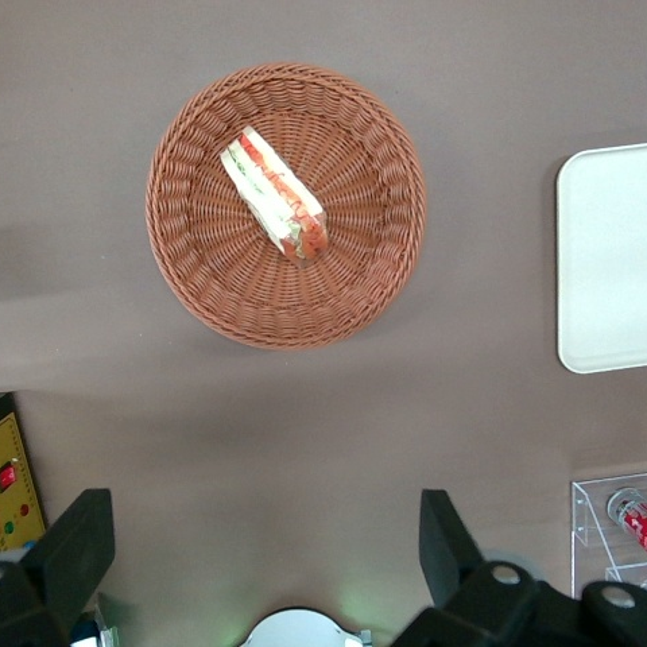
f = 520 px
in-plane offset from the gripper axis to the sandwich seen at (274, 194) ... left by 1.9 centimeters and up by 12.4 centimeters
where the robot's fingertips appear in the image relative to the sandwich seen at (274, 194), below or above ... below
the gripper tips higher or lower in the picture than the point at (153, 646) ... higher
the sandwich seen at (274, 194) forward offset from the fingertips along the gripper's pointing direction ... 35.9 centimeters
